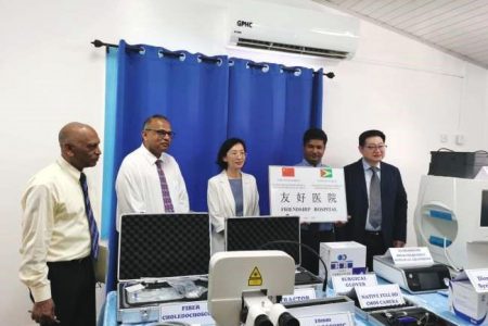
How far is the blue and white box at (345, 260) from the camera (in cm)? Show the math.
Edge pixels: (319, 262), (366, 262)
True size ≈ 22.9 cm
Apparent size = 366 - 319 = 47 px
Focal length ≈ 350 px
Distance from the camera = focal length × true size / apparent size = 350 × 22.9 / 47 = 170.5 cm
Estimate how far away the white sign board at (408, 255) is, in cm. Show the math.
Edge pixels: (391, 257), (431, 255)
True size ≈ 20.3 cm
Apparent size = √((431 - 391)² + (257 - 255)²) = 40 px
Distance from the camera = focal length × true size / apparent size = 350 × 20.3 / 40 = 177.6 cm
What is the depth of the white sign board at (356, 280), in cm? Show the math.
Edge pixels: (332, 285), (377, 281)
True size ≈ 20.0 cm
Apparent size = √((377 - 332)² + (285 - 281)²) = 45 px
Distance from the camera = focal length × true size / apparent size = 350 × 20.0 / 45 = 155.6 cm
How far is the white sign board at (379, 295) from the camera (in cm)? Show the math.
Edge pixels: (357, 298), (402, 294)
True size ≈ 18.8 cm
Apparent size = √((402 - 357)² + (298 - 294)²) = 45 px
Distance from the camera = focal length × true size / apparent size = 350 × 18.8 / 45 = 146.2 cm
